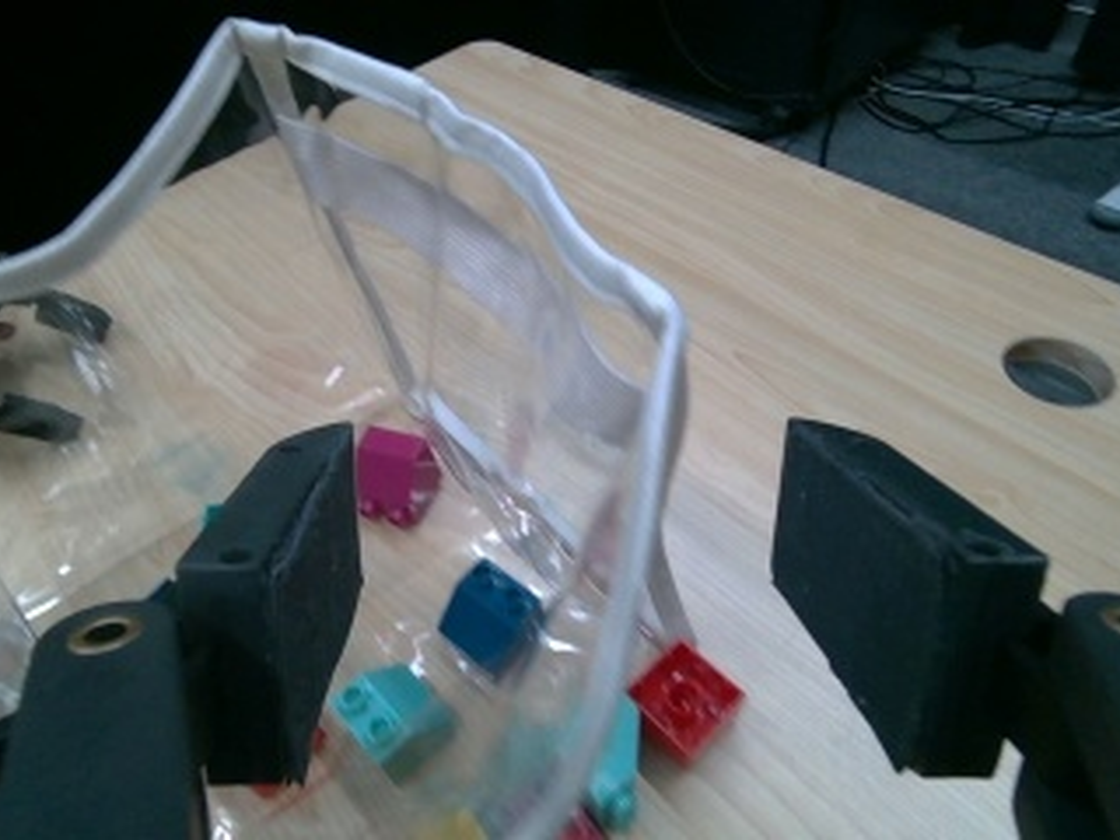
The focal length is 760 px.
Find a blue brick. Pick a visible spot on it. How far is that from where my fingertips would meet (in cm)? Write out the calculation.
Where the fingertips would meet: pixel (562, 465), depth: about 11.2 cm
Blue brick: pixel (491, 621), depth: about 29.4 cm
Ahead = object depth - fingertip depth = 29.4 - 11.2 = 18.2 cm
Right of the fingertips: about -1.3 cm
Down from the fingertips: about 7.1 cm
Total distance = sqrt(ahead^2 + right^2 + down^2) = sqrt(18.2^2 + (-1.3)^2 + 7.1^2) = 19.6 cm
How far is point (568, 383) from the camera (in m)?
0.205
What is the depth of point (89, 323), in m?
0.463
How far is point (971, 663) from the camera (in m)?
0.068
